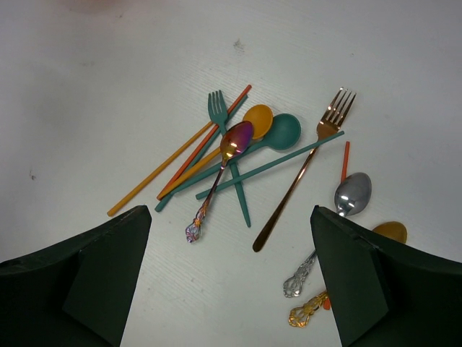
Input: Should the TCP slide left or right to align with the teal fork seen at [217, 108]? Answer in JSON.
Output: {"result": "left"}
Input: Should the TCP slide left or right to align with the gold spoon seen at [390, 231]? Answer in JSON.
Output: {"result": "right"}
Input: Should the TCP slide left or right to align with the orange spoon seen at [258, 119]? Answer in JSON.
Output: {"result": "right"}
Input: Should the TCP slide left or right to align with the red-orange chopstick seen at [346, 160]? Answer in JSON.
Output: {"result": "right"}
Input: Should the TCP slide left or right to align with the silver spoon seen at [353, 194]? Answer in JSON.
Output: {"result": "right"}
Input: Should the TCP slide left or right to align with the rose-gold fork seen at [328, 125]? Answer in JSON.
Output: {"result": "right"}
